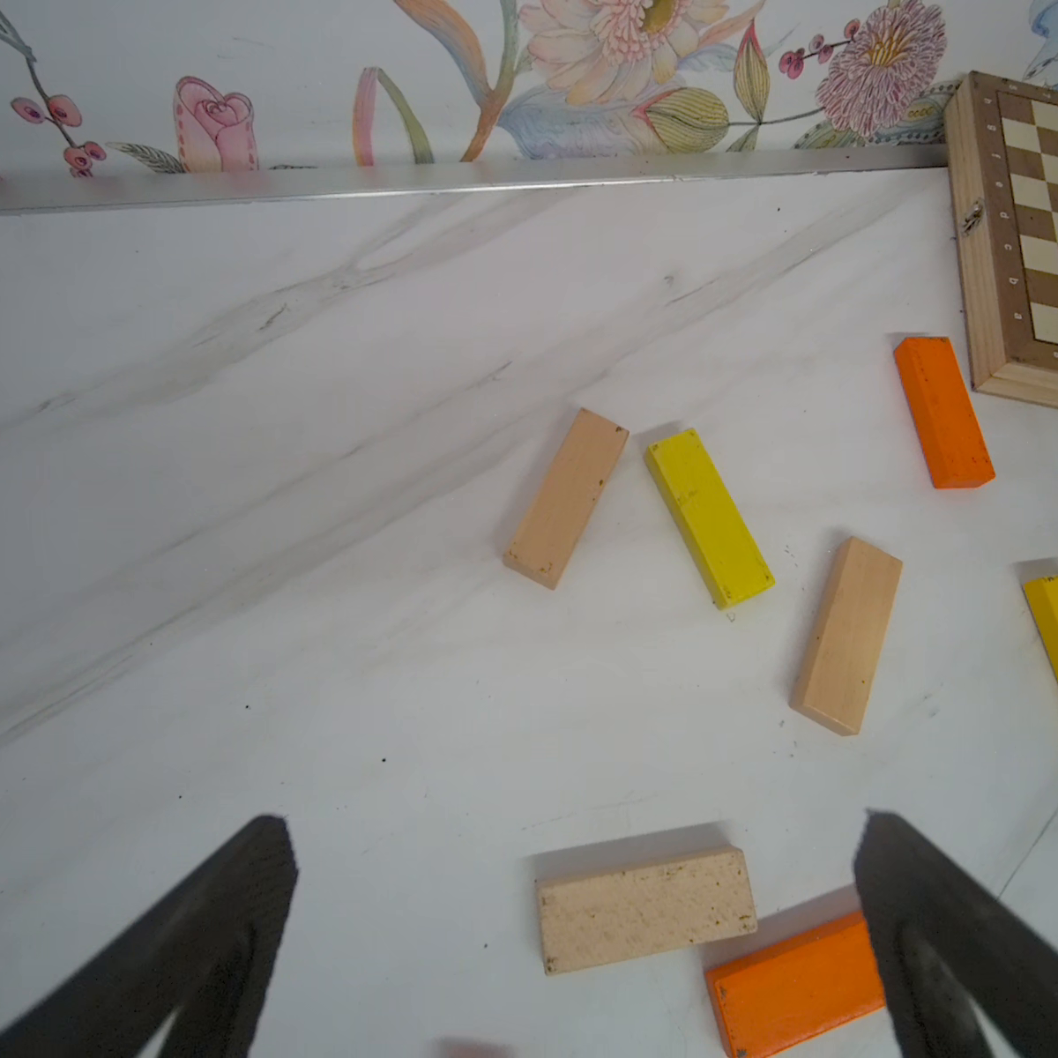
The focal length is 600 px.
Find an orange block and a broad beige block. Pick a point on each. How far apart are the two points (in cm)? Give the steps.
Orange block: at (948, 428), depth ≈ 33.9 cm
Broad beige block: at (613, 916), depth ≈ 23.9 cm
Difference across the image ≈ 27.9 cm
Depth difference = 33.9 − 23.9 = 10.0 cm
Total distance = √(difference across the image² + depth difference²) = √(27.9² + 10.0²) = 29.6 cm
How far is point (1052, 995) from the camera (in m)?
0.06
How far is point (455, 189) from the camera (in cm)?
39.5
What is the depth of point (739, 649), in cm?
29.6
